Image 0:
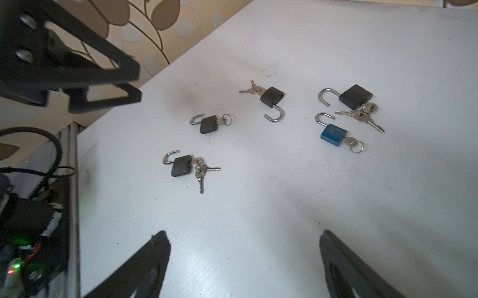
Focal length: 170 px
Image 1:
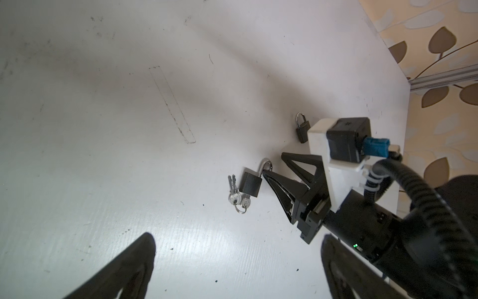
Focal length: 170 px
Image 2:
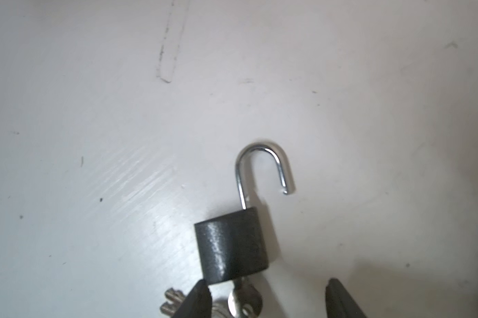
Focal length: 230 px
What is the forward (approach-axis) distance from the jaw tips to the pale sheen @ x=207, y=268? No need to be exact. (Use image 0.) 5 cm
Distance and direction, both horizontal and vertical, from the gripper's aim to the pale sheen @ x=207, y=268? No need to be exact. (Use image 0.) 4 cm to the left / 12 cm down
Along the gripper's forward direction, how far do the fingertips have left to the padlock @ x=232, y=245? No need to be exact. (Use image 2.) 2 cm
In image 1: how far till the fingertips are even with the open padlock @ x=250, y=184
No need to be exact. 14 cm
